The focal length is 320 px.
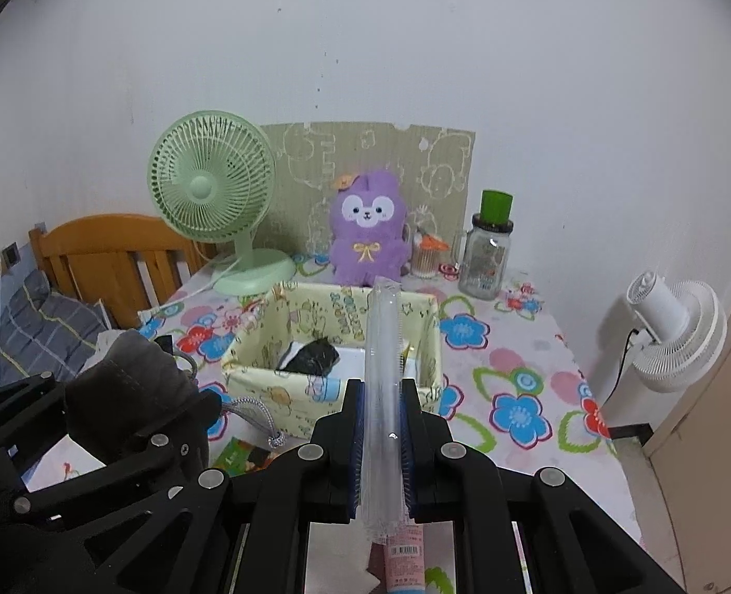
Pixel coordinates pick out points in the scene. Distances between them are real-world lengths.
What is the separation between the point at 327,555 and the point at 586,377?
928 mm

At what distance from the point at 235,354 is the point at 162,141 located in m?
0.36

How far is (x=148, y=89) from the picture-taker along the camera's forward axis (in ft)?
1.68

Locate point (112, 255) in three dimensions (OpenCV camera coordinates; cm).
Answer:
(-74.9, -12.9, 72.5)

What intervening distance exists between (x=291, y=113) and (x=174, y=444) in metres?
0.62

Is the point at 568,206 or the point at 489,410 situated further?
the point at 568,206

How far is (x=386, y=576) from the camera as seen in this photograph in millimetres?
175

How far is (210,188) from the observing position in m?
0.41

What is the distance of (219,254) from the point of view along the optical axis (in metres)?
0.72

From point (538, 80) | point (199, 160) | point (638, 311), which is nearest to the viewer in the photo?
point (199, 160)

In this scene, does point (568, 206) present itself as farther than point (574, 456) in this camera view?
Yes

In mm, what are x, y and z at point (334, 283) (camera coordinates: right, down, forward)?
(-56, -25, 581)

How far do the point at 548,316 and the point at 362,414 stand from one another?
0.52m

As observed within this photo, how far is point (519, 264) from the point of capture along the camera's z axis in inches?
25.77

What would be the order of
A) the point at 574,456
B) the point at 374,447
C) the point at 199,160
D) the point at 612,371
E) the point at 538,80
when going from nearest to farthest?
the point at 374,447, the point at 574,456, the point at 199,160, the point at 538,80, the point at 612,371

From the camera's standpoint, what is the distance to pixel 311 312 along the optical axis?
15.66 inches

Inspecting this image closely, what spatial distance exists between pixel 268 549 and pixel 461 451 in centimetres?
5.1

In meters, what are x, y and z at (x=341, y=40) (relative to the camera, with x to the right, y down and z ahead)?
(-0.052, -0.484, 0.461)

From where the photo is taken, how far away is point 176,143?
376 millimetres

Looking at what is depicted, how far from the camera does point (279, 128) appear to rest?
0.57m

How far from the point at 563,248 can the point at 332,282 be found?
511mm

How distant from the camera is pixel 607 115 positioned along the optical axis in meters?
0.44

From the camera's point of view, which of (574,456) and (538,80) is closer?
(574,456)
